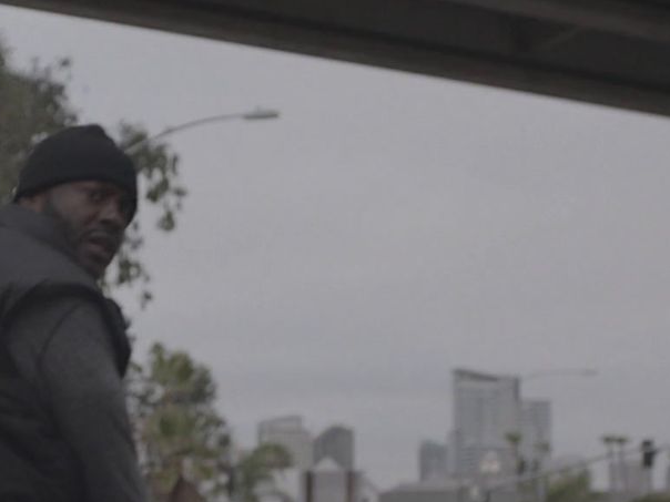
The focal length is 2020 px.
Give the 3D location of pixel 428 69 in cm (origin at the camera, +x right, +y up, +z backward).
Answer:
(85, 165, -1855)

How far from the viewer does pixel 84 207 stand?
3300 millimetres

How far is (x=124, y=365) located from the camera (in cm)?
313

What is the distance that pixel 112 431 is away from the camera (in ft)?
9.70

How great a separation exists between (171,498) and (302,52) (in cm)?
4333

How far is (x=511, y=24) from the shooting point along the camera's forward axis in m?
18.6

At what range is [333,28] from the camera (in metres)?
17.2

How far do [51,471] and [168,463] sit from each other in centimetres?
5661

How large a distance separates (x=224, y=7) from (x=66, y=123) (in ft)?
131

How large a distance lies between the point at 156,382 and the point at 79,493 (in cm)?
5754

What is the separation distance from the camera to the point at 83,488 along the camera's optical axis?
301 centimetres

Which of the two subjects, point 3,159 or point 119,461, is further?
point 3,159

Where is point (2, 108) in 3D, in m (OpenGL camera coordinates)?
(-9.14, 3.95, -55.23)

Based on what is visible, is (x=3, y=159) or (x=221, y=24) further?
(x=3, y=159)

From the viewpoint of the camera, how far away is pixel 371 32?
17.5m

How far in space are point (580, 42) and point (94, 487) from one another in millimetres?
16648

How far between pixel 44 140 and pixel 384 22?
1414 centimetres

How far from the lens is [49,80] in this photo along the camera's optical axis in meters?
58.3

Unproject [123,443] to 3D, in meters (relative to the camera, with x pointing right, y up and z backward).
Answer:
(-0.31, -0.29, -2.99)

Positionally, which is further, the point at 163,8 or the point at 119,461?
the point at 163,8

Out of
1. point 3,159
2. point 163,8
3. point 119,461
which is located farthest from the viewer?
point 3,159

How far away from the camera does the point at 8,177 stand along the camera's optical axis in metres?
54.9

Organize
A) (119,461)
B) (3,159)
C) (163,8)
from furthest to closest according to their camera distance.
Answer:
(3,159) > (163,8) > (119,461)
